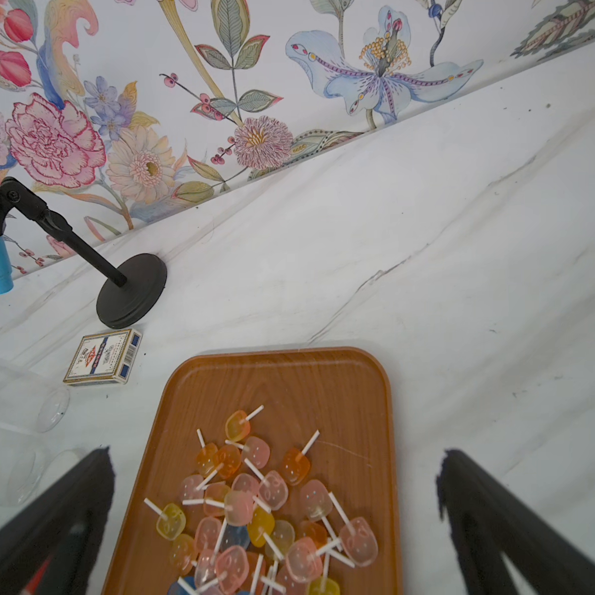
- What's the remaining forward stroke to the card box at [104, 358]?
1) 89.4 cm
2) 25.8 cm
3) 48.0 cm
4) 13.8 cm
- 2) 25.8 cm
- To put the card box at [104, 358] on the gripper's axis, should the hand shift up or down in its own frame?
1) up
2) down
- 2) down
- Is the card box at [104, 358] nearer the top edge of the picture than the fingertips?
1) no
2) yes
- 2) yes
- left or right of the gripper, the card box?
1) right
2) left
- 2) left
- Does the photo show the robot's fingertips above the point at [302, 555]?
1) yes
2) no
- 1) yes
